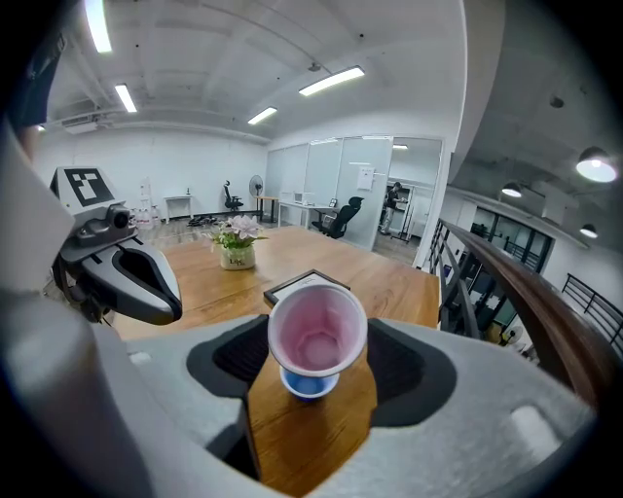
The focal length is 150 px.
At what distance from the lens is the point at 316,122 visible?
3.31 meters

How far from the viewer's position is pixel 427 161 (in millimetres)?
2989

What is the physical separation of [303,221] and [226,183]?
127.34 inches

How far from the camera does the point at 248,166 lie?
4967mm

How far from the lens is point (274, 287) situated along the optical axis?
1.398 feet

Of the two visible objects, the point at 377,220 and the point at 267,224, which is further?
the point at 267,224

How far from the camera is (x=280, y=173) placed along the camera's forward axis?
4.74 meters

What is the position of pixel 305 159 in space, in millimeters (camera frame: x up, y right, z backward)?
(2518, -235, -3886)

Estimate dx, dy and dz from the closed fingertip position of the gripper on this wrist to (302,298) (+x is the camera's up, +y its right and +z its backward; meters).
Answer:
(0.013, -0.002, -0.003)

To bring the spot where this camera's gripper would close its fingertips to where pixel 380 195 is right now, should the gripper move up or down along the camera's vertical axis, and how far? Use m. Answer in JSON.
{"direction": "up", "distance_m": 1.082}

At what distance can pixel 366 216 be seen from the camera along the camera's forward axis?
118.34 inches

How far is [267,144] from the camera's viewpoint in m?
5.07

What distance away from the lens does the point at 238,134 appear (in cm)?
410.7

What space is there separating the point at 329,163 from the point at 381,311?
375.1 cm

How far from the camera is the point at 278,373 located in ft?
0.66

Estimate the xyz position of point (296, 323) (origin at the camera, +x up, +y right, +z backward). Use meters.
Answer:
(-0.059, -0.013, -0.105)

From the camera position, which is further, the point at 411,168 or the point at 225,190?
the point at 225,190

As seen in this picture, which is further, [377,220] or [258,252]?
[377,220]

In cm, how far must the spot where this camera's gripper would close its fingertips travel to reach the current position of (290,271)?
42.2

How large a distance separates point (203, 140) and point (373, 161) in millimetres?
5228

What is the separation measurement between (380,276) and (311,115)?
4.71 m

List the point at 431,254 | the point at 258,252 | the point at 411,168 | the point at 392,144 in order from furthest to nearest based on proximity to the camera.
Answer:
the point at 411,168, the point at 431,254, the point at 392,144, the point at 258,252

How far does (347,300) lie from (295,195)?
347.8 cm

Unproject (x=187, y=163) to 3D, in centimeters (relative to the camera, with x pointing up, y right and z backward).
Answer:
(264.3, -403.9, -349.4)

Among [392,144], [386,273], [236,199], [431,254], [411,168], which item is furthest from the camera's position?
[236,199]

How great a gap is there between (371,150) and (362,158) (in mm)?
248

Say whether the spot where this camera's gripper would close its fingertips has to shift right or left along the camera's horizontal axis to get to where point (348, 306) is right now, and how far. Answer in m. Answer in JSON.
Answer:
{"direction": "right", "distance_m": 0.033}
